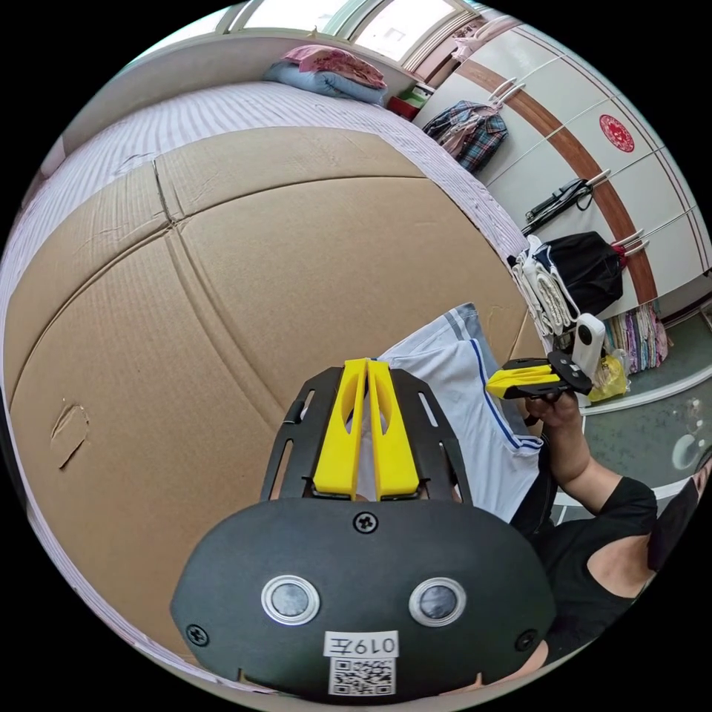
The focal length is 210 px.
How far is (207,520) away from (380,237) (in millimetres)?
596

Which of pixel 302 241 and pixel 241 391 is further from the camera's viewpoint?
pixel 302 241

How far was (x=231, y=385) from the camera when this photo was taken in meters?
0.243

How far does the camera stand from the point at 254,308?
0.277 metres

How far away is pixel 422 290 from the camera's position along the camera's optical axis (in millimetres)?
424

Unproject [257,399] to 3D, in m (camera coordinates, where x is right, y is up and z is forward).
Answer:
(-0.135, -0.048, 0.253)

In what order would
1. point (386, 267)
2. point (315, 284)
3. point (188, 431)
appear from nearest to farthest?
1. point (188, 431)
2. point (315, 284)
3. point (386, 267)

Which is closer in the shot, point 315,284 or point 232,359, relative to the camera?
point 232,359

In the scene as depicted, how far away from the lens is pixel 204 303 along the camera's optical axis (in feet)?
0.811

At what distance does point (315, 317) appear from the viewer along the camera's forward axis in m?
0.313

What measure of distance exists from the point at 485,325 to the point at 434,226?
1.085ft

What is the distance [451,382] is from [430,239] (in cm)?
39.6

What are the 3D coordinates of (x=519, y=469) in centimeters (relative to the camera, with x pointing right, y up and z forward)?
(45.0, -30.2, 43.9)

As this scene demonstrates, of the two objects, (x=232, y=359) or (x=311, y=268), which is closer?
(x=232, y=359)

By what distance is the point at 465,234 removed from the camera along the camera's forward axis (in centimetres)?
60.2

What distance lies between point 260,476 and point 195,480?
0.092 m

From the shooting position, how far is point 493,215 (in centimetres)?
94.6

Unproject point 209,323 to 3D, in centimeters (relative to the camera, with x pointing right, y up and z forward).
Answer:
(-21.2, 5.5, 24.6)

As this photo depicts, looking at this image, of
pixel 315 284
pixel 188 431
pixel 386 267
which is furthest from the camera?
pixel 386 267

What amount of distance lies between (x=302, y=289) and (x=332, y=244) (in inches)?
4.94

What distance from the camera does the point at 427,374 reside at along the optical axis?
0.343m

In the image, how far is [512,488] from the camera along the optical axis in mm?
423

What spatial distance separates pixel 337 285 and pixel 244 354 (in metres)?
0.190
